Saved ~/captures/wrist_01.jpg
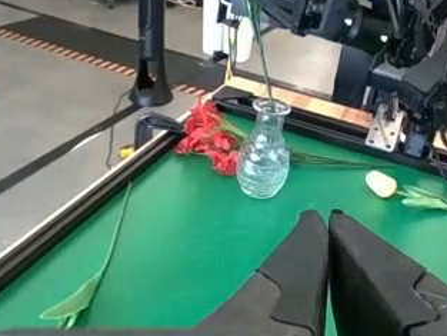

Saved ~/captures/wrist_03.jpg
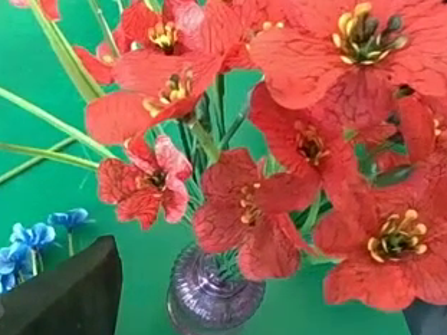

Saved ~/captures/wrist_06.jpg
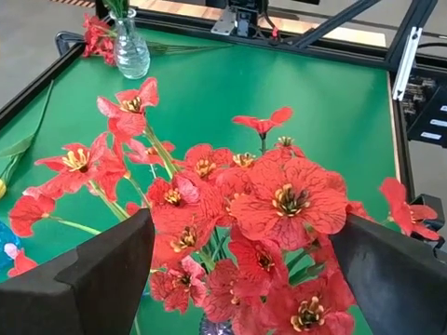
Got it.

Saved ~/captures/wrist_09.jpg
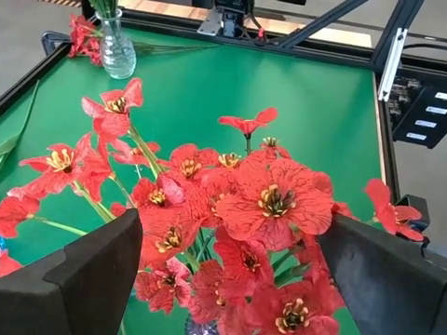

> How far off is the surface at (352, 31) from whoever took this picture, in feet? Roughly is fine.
3 feet.
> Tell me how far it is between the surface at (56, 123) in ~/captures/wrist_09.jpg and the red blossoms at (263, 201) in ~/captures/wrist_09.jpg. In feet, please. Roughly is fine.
2 feet.
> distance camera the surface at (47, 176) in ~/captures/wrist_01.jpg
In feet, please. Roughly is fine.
7 feet.
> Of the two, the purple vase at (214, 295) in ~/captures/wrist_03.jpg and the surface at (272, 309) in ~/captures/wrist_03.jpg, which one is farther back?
The surface at (272, 309) in ~/captures/wrist_03.jpg.
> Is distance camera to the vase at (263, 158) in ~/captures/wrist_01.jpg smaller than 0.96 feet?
No.
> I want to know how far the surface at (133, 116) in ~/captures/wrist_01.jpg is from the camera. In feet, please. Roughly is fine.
9 feet.
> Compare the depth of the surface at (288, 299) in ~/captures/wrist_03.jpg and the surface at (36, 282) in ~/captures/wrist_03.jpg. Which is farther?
The surface at (288, 299) in ~/captures/wrist_03.jpg.
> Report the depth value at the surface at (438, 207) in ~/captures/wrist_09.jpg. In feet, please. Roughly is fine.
5 feet.
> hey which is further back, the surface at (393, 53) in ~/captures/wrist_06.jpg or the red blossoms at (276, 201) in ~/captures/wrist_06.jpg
The surface at (393, 53) in ~/captures/wrist_06.jpg.
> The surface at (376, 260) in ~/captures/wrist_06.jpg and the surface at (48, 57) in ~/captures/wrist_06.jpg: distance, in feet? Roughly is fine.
9 feet.
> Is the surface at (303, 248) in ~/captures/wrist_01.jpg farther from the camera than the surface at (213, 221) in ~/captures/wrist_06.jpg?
No.
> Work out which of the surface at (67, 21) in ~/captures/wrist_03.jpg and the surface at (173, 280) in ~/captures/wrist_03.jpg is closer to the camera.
The surface at (173, 280) in ~/captures/wrist_03.jpg.
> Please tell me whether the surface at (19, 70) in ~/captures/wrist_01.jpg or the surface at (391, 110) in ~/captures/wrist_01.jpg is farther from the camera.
The surface at (19, 70) in ~/captures/wrist_01.jpg.
